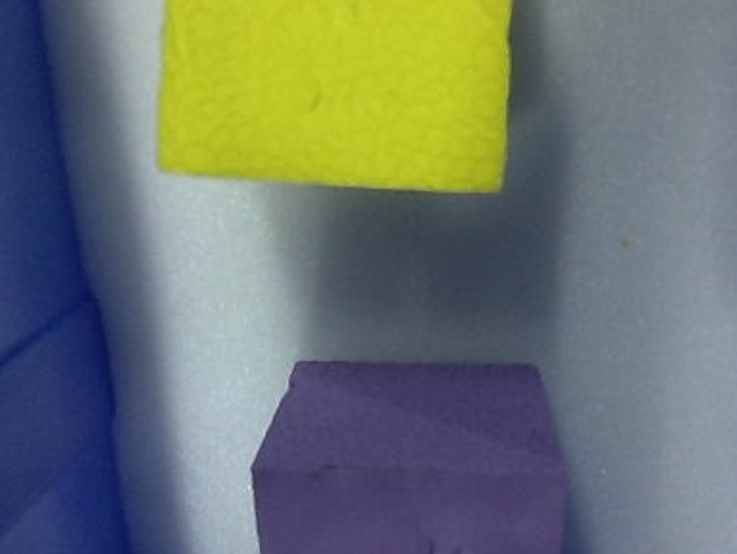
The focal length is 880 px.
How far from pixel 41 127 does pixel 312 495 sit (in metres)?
0.11

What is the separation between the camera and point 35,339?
0.20 meters

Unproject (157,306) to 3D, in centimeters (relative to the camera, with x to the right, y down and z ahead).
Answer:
(-5.4, 0.8, 22.9)

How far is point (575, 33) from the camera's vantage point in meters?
0.21

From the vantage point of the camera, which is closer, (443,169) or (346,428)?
(443,169)

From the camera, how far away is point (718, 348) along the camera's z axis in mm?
220

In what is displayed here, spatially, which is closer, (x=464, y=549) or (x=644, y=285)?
(x=464, y=549)

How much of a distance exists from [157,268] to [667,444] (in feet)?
0.46

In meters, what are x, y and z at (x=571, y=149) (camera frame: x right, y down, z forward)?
(0.049, -0.031, 0.212)

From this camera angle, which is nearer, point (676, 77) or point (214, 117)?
point (214, 117)

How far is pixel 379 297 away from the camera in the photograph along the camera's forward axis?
225 mm

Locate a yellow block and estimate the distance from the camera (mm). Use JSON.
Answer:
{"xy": [338, 10], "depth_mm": 147}

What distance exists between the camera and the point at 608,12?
20.4 centimetres

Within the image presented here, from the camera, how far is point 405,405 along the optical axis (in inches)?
7.84

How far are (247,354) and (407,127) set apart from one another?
100mm

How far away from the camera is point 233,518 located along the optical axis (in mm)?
241

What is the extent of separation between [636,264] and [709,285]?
0.062 ft

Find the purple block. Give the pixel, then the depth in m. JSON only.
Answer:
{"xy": [413, 547], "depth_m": 0.169}

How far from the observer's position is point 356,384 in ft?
0.70
